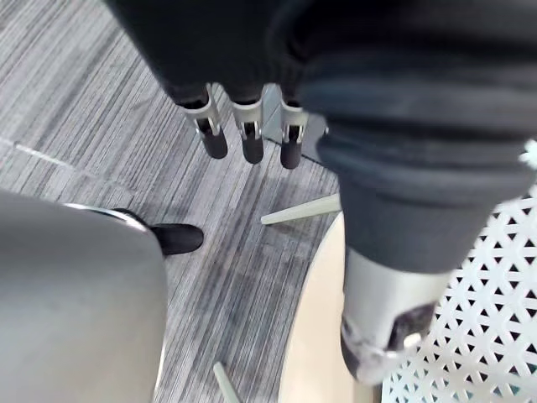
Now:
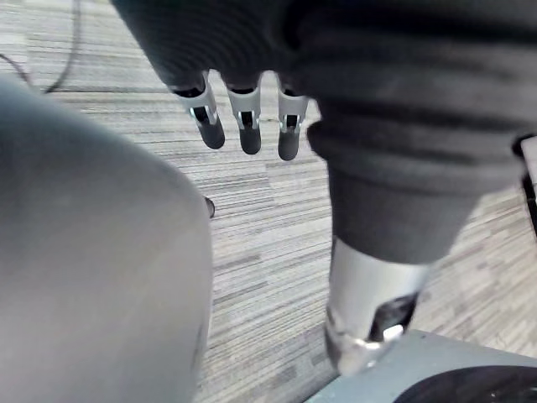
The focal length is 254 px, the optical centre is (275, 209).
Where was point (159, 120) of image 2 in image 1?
hidden
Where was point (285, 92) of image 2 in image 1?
on the gripper
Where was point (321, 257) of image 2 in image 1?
hidden
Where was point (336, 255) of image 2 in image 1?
on the gripper
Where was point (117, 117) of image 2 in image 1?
hidden
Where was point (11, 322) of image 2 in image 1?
out of view
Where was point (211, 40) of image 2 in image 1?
on the gripper
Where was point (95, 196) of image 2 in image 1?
out of view
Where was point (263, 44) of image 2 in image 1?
on the gripper
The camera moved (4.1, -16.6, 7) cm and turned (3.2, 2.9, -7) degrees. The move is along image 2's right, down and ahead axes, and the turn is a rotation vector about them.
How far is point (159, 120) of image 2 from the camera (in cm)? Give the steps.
Match in image 1: hidden, so can't triangulate
Estimated depth ~ 54.2 cm
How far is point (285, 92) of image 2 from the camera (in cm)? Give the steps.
Match in image 1: it moves with the camera, so can't triangulate
Estimated depth ~ 11.2 cm
